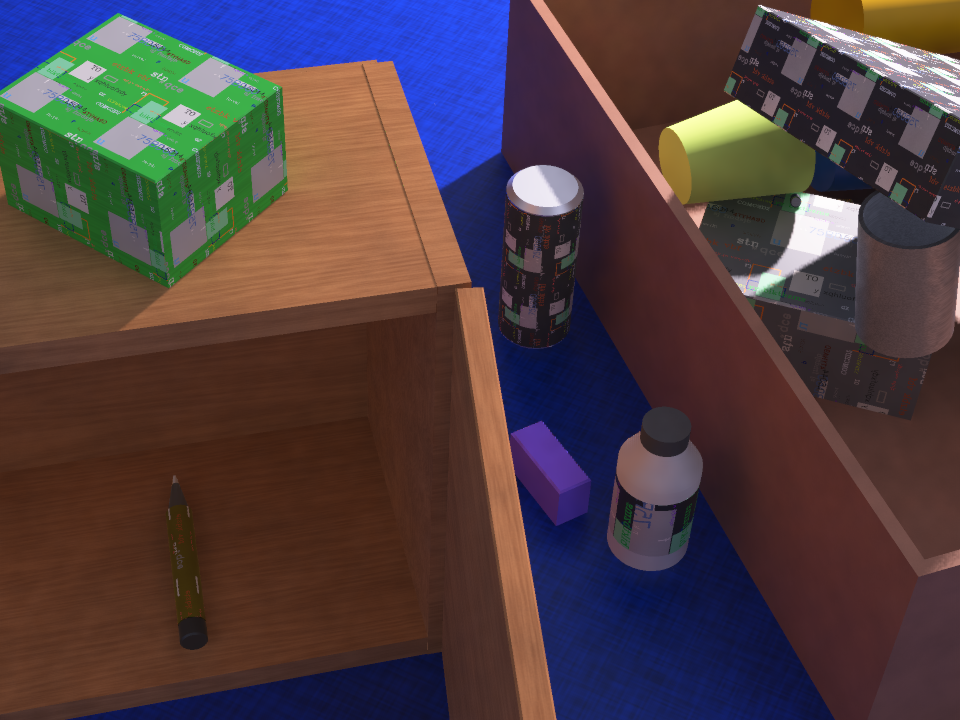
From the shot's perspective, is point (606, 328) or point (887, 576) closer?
point (887, 576)

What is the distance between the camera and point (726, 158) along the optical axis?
1.187m

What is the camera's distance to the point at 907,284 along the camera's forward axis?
1074 mm

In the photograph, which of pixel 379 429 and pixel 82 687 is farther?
pixel 379 429

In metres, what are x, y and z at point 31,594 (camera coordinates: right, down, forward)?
(-0.275, 0.144, 1.043)

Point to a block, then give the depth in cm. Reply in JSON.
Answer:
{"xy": [550, 473], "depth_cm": 110.5}

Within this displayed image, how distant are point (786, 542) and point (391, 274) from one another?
1.115 feet

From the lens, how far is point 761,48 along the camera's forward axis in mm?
1106

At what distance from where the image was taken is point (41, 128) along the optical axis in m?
0.799

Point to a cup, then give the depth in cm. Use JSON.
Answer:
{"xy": [733, 157], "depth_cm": 118.7}

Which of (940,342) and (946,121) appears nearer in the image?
(946,121)

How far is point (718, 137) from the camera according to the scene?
3.896 ft

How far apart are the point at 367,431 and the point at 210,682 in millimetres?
217

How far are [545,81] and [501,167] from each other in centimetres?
13.7

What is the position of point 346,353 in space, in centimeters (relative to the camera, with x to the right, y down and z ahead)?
(-8.7, -0.4, 111.1)

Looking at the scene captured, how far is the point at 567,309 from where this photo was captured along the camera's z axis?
121.8 cm

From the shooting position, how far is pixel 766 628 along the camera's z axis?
1066 millimetres

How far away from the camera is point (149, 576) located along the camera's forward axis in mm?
1056

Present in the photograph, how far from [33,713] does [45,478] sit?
0.177 meters
